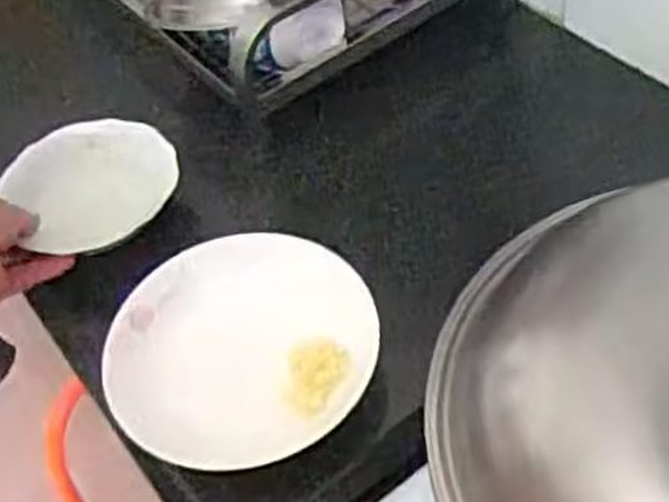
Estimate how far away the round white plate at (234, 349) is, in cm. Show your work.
Edge pixels: (102, 351), (379, 351)
Physical size ≈ 18.3 cm
Size in the image = 379 − 102 = 277 px
Focal length ≈ 920 px
Depth = focal length × physical size ÷ size in the image = 920 × 18.3 ÷ 277 = 60.8 cm
